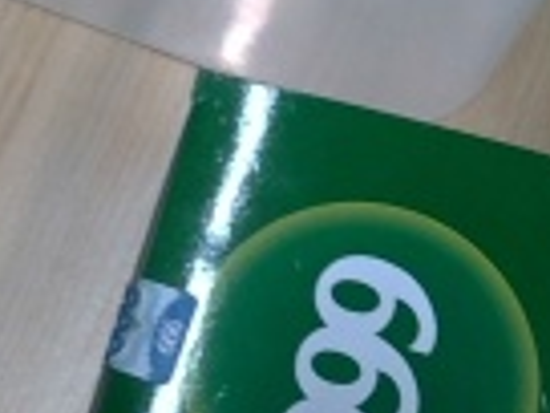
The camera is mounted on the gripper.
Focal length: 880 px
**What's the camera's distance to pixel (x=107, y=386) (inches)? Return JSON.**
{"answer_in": 5.4}

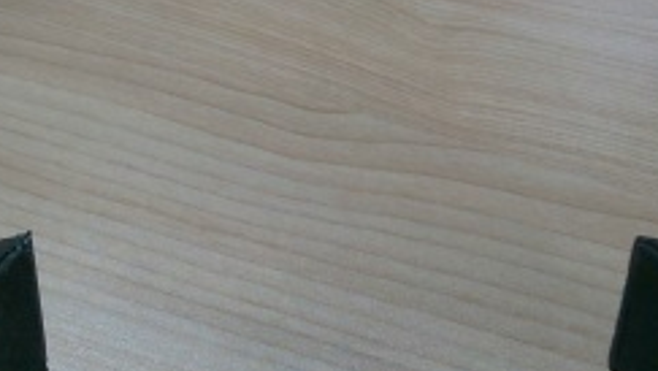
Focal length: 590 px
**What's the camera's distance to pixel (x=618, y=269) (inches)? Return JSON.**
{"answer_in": 6.4}

